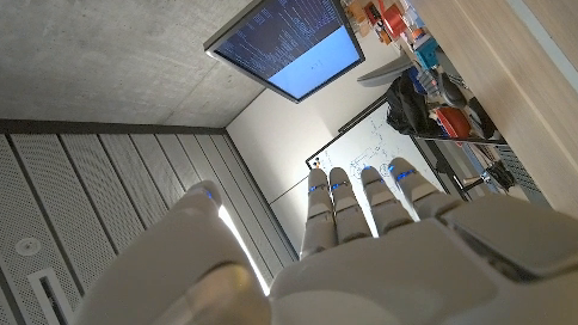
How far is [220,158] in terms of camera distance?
2.45 m

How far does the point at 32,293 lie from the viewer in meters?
1.07

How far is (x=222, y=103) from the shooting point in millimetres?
2358

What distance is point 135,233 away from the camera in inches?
59.29

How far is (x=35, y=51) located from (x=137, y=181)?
75.9cm

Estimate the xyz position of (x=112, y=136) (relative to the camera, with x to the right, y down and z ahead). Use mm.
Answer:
(-1109, -146, 1736)

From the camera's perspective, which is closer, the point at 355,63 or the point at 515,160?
the point at 515,160

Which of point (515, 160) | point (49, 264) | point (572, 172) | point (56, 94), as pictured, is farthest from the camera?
point (56, 94)

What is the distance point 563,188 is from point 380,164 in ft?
5.34

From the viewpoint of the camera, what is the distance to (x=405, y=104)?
1459 mm

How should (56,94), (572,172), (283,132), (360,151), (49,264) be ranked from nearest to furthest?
(572,172) → (49,264) → (56,94) → (360,151) → (283,132)

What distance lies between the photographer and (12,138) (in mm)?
1316

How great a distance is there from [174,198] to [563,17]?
1.95m

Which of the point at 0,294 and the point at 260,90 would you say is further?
the point at 260,90

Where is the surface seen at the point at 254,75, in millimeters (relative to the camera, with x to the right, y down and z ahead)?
(-120, -287, 979)

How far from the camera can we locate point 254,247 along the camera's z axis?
216.3 centimetres

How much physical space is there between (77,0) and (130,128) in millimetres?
903

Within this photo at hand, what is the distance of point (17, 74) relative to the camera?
3.923ft

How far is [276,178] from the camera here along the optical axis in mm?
2563

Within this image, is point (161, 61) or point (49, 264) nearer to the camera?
point (49, 264)

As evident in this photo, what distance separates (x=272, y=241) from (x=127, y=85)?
1.54 meters

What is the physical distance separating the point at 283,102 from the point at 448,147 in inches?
55.92

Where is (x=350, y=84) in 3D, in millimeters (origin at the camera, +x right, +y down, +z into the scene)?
(526, -605, 2241)
